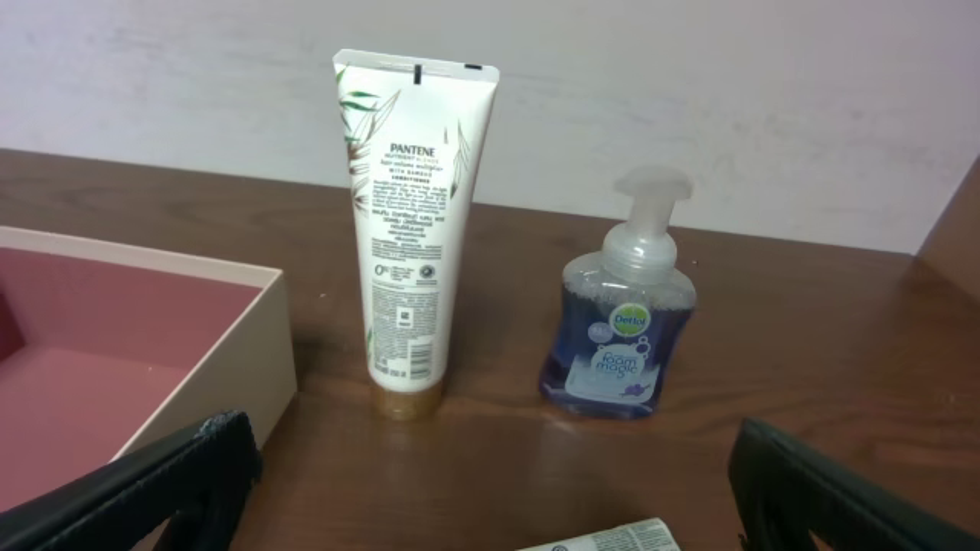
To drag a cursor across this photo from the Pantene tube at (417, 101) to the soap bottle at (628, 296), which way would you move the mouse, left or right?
right
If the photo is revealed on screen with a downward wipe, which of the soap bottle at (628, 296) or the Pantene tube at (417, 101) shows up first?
the Pantene tube
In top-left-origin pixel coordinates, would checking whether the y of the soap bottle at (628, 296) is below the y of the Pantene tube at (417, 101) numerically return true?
no
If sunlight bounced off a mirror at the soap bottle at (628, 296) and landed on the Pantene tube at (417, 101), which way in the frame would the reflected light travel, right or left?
left
